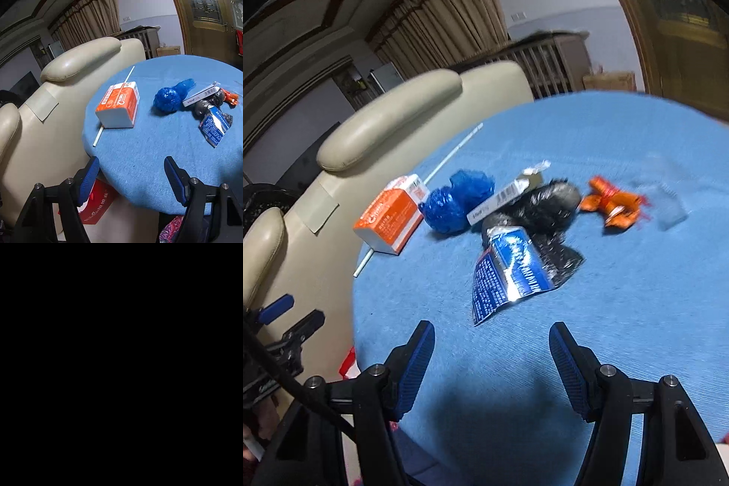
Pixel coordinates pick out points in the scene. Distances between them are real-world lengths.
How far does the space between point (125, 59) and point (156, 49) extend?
5.686 ft

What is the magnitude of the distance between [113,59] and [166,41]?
2.229m

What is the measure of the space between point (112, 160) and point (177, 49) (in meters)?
2.361

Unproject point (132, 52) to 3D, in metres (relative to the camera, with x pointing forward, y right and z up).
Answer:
(0.763, 0.071, 0.530)

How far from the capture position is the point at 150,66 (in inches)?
22.89

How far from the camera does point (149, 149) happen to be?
24.0 cm

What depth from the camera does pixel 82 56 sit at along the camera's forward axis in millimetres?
445

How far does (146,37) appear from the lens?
5.286 ft

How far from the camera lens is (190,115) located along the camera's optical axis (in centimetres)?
26.3

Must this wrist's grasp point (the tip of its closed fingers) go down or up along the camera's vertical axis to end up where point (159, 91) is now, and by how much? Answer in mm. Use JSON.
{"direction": "up", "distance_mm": 122}

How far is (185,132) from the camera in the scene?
9.31 inches

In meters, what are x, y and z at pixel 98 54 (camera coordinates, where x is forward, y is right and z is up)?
(0.507, -0.122, 0.343)

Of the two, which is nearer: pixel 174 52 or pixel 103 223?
pixel 103 223

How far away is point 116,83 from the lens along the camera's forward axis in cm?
54.5

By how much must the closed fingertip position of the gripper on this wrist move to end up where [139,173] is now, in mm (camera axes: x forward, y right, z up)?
(81, 25, -61)

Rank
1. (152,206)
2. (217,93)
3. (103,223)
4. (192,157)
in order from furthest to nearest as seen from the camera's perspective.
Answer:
1. (103,223)
2. (217,93)
3. (192,157)
4. (152,206)

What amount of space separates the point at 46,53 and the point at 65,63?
419.9 cm

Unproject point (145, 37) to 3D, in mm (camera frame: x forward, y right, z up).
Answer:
(1613, 391, 1521)

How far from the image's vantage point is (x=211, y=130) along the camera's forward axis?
0.198 m

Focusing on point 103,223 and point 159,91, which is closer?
point 159,91

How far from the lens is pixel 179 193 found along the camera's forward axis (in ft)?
0.208

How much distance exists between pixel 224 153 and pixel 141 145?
19.4 centimetres

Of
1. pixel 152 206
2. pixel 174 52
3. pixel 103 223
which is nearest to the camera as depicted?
pixel 152 206

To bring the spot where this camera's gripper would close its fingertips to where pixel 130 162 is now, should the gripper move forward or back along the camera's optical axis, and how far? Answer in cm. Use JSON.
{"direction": "forward", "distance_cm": 10.6}

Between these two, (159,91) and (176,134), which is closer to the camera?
(176,134)

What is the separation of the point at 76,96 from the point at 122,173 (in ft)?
1.325

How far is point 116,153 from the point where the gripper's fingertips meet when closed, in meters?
0.140
